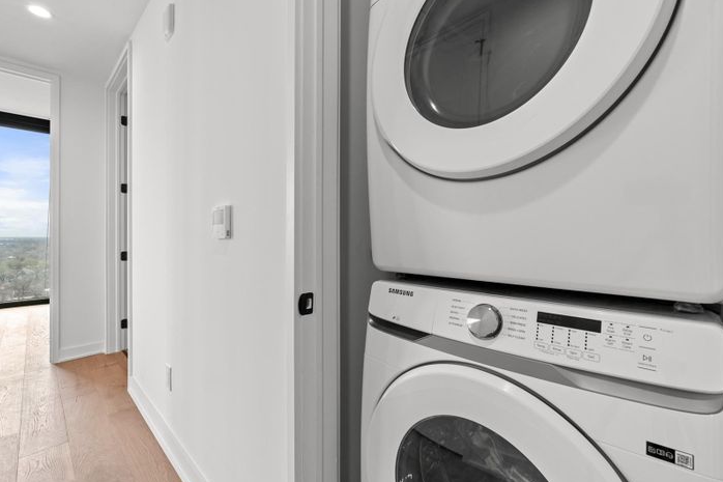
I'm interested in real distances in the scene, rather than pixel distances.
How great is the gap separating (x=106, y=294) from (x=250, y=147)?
2.64 m

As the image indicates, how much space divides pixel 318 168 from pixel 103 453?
67.4 inches

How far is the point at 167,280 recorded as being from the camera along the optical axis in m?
1.63

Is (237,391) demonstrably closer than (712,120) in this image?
No

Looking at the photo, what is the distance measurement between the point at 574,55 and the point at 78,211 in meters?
3.34

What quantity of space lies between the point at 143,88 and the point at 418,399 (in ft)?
7.23

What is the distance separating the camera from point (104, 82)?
2.79 m

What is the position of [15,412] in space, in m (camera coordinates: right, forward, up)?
(-1.88, 1.90, -0.93)

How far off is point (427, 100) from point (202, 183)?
91 centimetres

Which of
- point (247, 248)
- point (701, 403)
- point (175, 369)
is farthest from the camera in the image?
point (175, 369)

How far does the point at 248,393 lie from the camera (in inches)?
40.8

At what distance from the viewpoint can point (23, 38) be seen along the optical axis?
2.20 metres

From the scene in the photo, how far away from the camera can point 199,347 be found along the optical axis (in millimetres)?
1324

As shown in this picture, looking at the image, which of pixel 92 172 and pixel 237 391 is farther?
pixel 92 172

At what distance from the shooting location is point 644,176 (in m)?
0.50

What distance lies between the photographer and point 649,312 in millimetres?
516

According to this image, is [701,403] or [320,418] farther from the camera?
[320,418]

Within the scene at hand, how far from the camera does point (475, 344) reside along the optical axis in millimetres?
619

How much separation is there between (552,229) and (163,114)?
177 centimetres

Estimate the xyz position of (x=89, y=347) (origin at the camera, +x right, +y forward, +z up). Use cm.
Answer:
(-216, 278, -84)

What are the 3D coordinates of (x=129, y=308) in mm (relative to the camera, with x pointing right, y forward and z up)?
(-1425, 2157, -411)

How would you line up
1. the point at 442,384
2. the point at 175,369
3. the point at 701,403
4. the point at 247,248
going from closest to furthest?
the point at 701,403 → the point at 442,384 → the point at 247,248 → the point at 175,369

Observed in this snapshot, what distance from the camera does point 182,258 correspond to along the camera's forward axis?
4.80 ft
